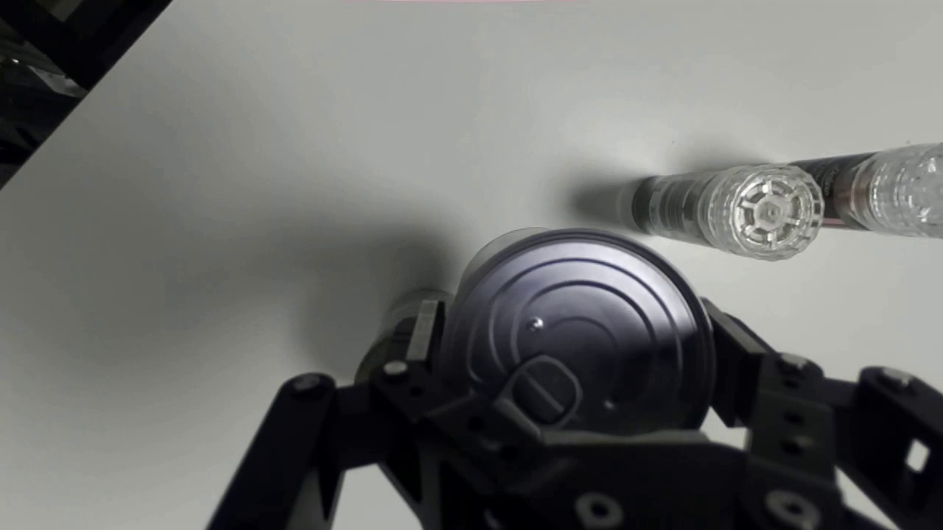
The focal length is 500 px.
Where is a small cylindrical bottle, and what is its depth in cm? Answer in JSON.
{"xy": [745, 208], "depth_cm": 24.0}
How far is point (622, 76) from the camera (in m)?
0.349
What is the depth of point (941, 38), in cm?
35.2
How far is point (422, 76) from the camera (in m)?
0.344
